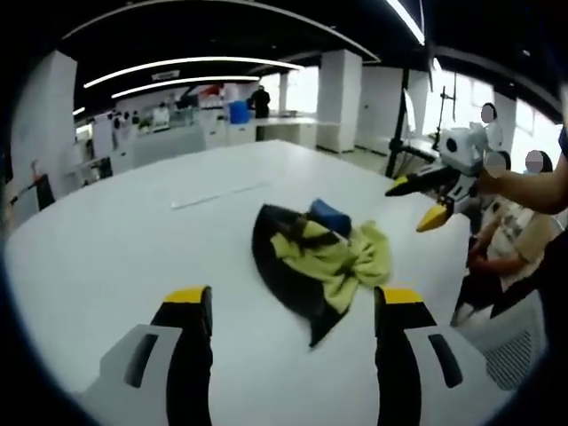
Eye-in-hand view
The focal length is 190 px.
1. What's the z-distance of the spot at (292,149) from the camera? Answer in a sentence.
It's roughly 96.3 centimeters from the lens.
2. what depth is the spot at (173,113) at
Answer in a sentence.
It's 420.4 centimeters away.
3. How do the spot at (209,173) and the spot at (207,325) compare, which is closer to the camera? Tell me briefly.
the spot at (207,325)
